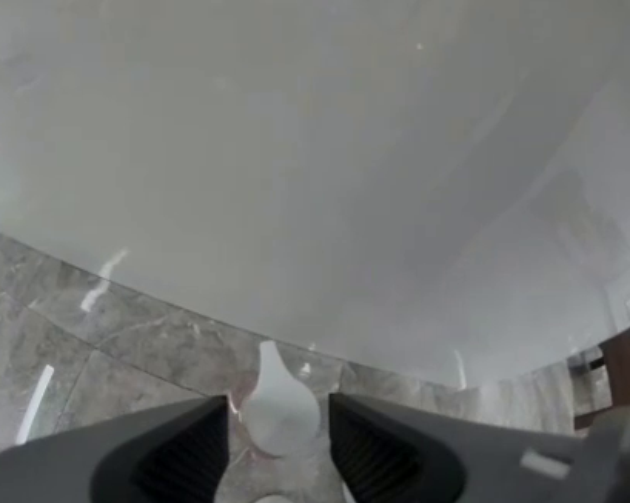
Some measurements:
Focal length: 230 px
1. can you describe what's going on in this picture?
a large, smooth, pale grey-white surface with a curved edge fills most of the view, with a grey marbled surface showing below it. at the bottom, a white teardrop-shaped object appears between two dark gripper jaws. a bit of something dark brown shows at the right edge.
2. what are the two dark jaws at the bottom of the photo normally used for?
they're gripper jaws, used for grabbing and holding things.
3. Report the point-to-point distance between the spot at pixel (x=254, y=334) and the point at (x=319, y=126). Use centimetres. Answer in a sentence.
I get 31.8 centimetres.
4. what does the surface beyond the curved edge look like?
it's grey with a marbled, stone-like pattern and some thin dark lines across it.
